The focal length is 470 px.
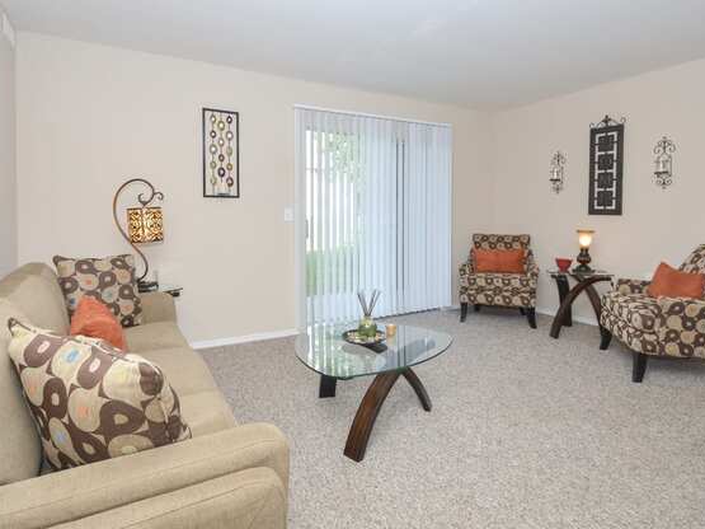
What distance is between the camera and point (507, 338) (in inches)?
169

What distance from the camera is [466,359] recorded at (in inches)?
146

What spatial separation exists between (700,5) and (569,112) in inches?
84.1

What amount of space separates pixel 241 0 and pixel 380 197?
8.42 feet

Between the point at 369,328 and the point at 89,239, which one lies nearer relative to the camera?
the point at 369,328

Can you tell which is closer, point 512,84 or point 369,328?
point 369,328

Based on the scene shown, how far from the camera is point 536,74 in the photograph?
4.25 meters

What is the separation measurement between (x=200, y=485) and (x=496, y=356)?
312cm

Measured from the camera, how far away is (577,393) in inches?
117

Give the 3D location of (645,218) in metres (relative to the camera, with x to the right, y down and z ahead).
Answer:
(2.76, -0.44, 4.33)

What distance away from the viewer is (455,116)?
218 inches

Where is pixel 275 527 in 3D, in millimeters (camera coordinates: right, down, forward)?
(-175, 592, 1060)

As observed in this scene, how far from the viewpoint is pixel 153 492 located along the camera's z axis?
3.33 feet

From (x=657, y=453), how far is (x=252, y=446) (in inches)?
81.4

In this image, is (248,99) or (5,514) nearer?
(5,514)

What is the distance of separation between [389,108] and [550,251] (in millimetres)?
2416

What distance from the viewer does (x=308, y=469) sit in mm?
2125

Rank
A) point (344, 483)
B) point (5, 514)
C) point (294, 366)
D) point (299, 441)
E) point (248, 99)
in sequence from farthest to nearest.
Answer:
point (248, 99) > point (294, 366) > point (299, 441) > point (344, 483) > point (5, 514)

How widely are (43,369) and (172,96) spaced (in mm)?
3302

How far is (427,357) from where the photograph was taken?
242 cm

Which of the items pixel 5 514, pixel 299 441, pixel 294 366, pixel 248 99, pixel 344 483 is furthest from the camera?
pixel 248 99

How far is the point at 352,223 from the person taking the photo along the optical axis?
488 cm

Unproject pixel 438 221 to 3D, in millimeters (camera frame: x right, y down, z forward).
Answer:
(1027, -506, 5520)
